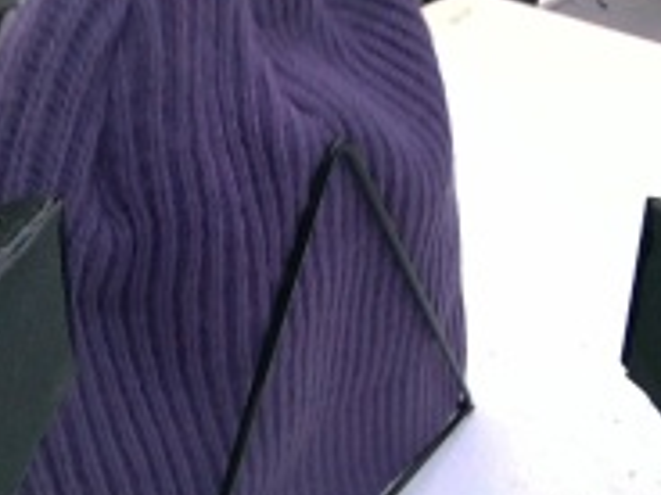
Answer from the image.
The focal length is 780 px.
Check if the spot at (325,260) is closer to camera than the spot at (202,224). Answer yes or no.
No.
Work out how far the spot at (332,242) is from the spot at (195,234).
Approx. 0.049m.
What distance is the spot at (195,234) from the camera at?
Approx. 0.168m.
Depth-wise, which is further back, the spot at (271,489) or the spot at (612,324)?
The spot at (612,324).
